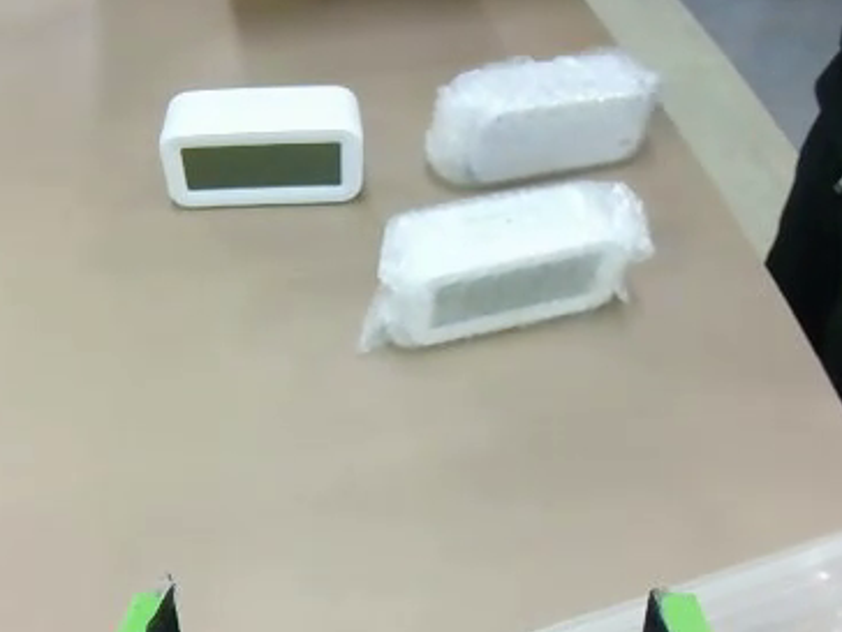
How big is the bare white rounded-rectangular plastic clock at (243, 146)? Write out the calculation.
Real size: about 13.3 cm
Edges: (160, 149), (361, 143)
Size in the image = sqrt((361 - 160)^2 + (149 - 143)^2) = 201 px
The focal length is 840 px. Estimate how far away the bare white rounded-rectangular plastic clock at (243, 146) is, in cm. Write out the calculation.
Distance = focal length * real size / size in the image = 840 * 13.3 / 201 = 55.6 cm
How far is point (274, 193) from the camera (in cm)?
57.4
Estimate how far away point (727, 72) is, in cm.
211.2
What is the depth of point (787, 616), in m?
0.407
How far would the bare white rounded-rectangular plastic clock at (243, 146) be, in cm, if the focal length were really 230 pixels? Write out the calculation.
Distance = focal length * real size / size in the image = 230 * 13.3 / 201 = 15.2 cm
